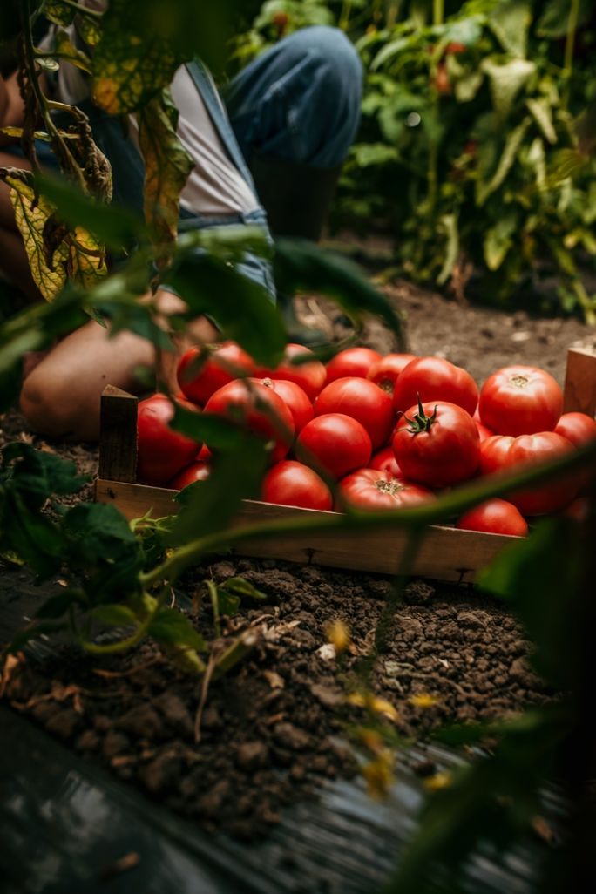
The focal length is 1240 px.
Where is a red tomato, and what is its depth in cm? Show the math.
Pixel: (524, 455)
Edge pixels: (493, 436), (569, 502)
Size in pixels = √((569 − 493)² + (502 − 436)²) = 101 px
Physical size ≈ 8.8 cm
Depth = focal length × physical size ÷ size in pixels = 1240 × 8.8 ÷ 101 = 108.0 cm
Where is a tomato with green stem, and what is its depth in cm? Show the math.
Pixel: (380, 491)
Edge pixels: (338, 488), (433, 493)
Size in pixels = √((433 − 338)² + (493 − 488)²) = 95 px
Physical size ≈ 8.3 cm
Depth = focal length × physical size ÷ size in pixels = 1240 × 8.3 ÷ 95 = 108.3 cm
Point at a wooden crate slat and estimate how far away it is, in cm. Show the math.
Pixel: (328, 545)
Edge pixels: (96, 497), (489, 562)
Size in pixels = √((489 − 96)² + (562 − 497)²) = 398 px
Physical size ≈ 33.6 cm
Depth = focal length × physical size ÷ size in pixels = 1240 × 33.6 ÷ 398 = 104.7 cm
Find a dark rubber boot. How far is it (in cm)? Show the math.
Pixel: (294, 217)
Edge pixels: (290, 162), (307, 346)
Size in pixels = √((307 − 290)² + (346 − 162)²) = 185 px
Physical size ≈ 25.1 cm
Depth = focal length × physical size ÷ size in pixels = 1240 × 25.1 ÷ 185 = 168.2 cm
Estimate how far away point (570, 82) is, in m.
2.016
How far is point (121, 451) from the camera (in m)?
1.070
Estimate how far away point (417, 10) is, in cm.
210.7
